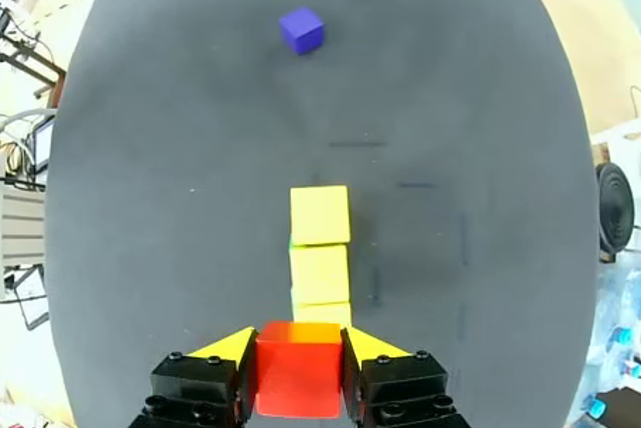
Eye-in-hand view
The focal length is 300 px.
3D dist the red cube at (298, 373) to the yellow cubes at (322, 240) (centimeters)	7.7
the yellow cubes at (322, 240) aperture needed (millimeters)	30
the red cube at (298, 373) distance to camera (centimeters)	9.2
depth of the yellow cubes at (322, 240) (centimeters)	15.6
